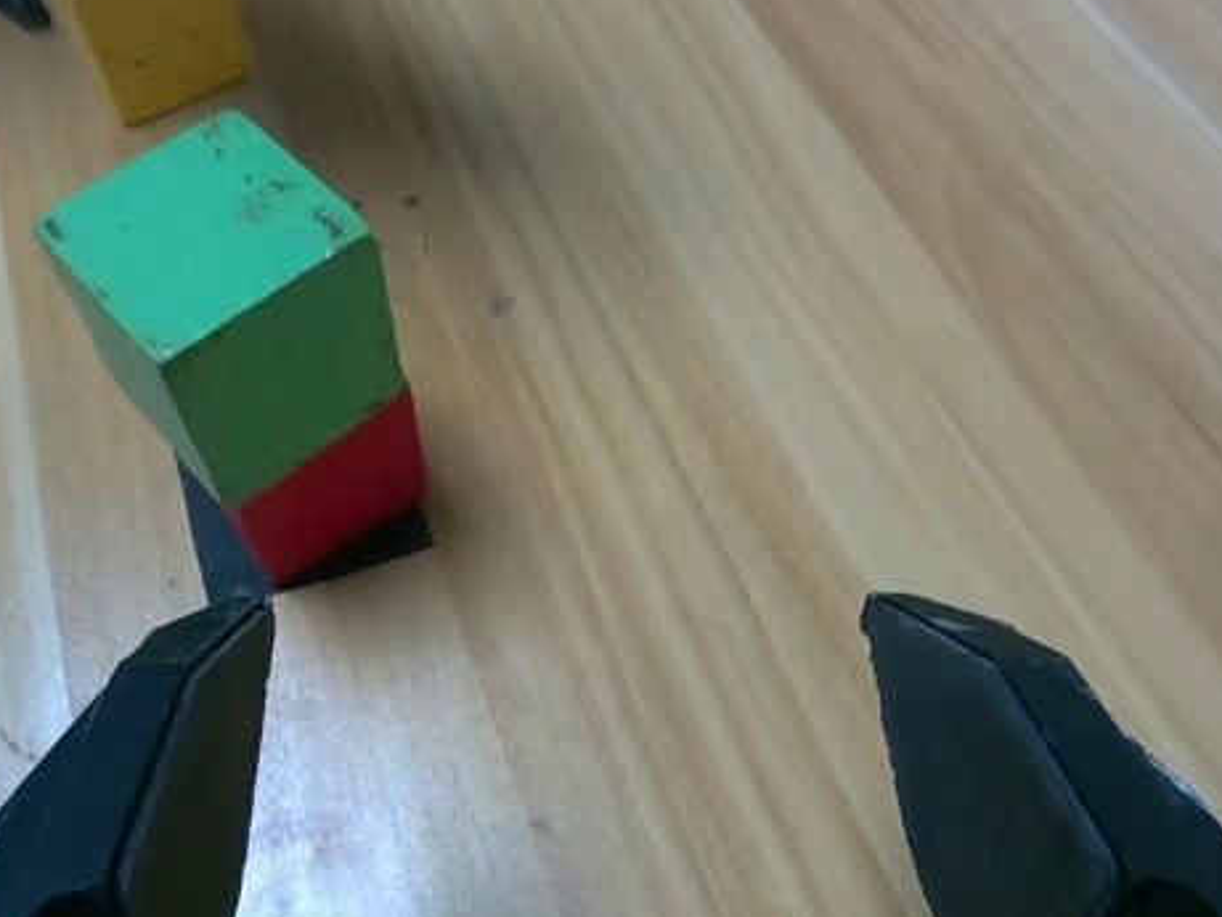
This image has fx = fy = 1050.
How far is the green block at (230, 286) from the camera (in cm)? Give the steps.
Actual size: about 5.5 cm
Endpoints: (143, 154), (334, 441)
Size in the image = sqrt((334 - 143)^2 + (441 - 154)^2) = 345 px
Distance = focal length * actual size / size in the image = 1050 * 5.5 / 345 = 16.7 cm
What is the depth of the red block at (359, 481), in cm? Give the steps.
Actual size: about 3.9 cm
Endpoints: (255, 553), (420, 441)
Size in the image = sqrt((420 - 255)^2 + (553 - 441)^2) = 199 px
Distance = focal length * actual size / size in the image = 1050 * 3.9 / 199 = 20.6 cm
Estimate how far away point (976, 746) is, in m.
0.101
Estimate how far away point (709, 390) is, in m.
0.235
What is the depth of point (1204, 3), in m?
0.290
